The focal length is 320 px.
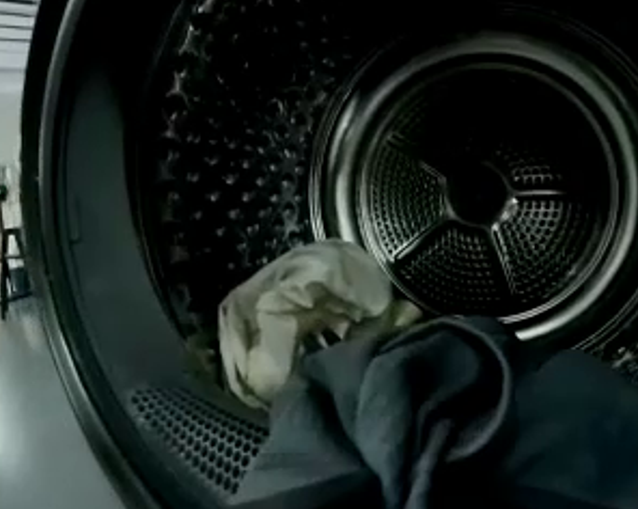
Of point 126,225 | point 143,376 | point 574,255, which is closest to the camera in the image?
point 143,376

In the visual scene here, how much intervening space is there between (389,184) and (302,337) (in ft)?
1.252

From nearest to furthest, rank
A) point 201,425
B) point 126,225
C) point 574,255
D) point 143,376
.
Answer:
point 201,425 → point 143,376 → point 126,225 → point 574,255

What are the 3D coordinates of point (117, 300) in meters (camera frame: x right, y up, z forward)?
(-0.155, -0.030, 0.243)

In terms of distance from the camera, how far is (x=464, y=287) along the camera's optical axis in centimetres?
49.5

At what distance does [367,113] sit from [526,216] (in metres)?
0.319

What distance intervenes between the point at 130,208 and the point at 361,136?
0.407m

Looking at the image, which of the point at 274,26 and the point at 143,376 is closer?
the point at 143,376

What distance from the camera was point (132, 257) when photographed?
0.268m

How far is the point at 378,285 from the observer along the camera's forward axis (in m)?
0.307

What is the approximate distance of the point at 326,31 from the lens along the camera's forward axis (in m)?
0.455

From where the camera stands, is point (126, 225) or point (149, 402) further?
point (126, 225)

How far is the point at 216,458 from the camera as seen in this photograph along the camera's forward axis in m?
0.178

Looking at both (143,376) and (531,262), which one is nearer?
(143,376)

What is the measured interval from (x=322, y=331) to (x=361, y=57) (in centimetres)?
46.5

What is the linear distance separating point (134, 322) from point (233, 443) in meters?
0.128

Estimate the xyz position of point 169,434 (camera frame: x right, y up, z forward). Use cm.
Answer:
(-10.5, -11.3, 19.6)

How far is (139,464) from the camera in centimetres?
19.3

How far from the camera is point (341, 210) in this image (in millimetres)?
599

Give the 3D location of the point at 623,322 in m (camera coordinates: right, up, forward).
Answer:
(0.412, -0.081, 0.312)

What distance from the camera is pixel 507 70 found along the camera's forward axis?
41.8 cm

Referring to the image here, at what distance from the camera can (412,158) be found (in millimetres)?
534

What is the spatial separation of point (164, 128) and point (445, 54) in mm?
410
